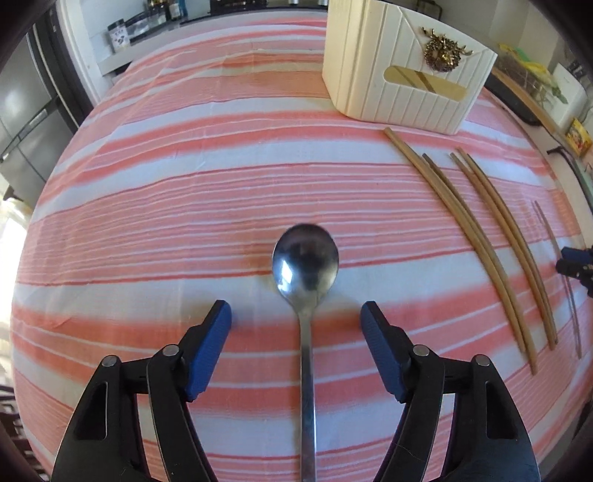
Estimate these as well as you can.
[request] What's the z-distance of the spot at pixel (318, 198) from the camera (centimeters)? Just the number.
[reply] 15.1
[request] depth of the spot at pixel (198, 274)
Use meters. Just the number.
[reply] 0.127
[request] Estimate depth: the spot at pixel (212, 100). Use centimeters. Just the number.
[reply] 20.4
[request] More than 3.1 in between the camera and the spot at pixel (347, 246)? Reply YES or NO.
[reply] YES
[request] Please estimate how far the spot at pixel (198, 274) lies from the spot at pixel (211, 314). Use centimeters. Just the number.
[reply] 3.7
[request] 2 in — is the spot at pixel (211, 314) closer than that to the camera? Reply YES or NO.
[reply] NO
